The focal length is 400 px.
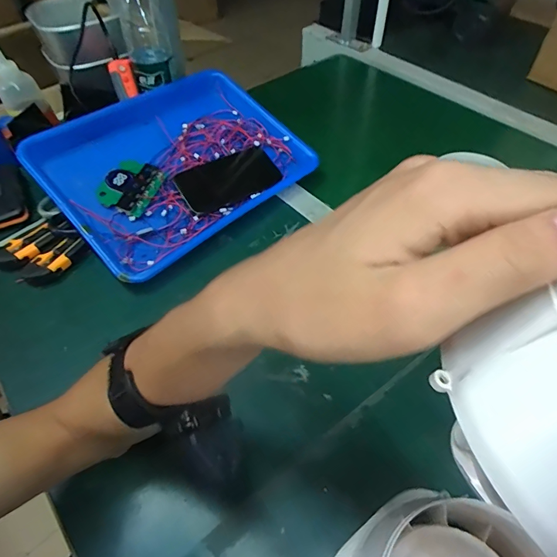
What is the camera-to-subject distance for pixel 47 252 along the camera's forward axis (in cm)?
48.8

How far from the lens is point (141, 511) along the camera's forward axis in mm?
333

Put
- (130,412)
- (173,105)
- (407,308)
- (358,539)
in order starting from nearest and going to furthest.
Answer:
1. (407,308)
2. (130,412)
3. (358,539)
4. (173,105)

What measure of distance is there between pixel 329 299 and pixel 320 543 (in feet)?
0.889

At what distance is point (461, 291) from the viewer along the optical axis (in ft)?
0.366

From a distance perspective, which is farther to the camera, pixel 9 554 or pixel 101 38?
pixel 9 554

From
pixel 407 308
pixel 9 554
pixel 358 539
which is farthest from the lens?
pixel 9 554

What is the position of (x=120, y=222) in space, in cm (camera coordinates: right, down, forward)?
(-20.2, -7.1, 51.4)

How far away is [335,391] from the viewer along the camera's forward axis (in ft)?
1.321

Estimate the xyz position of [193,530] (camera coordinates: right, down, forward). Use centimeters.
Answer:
(-6.9, 20.3, 32.4)

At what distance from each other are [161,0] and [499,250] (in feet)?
2.203

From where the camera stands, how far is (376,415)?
0.386m

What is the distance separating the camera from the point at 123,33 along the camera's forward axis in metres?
0.577

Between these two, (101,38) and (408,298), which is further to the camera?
(101,38)

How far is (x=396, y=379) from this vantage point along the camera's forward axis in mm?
403

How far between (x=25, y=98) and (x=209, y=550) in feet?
2.257

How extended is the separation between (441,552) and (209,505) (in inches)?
7.06

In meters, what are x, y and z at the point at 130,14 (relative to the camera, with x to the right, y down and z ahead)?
(-0.211, -0.377, 0.574)

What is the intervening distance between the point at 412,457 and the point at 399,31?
87.1cm

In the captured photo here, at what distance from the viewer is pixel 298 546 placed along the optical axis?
0.312 meters

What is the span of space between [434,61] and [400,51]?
0.080 m

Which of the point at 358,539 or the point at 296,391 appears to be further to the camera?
the point at 296,391

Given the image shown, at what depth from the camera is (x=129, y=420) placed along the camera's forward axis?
0.841 ft
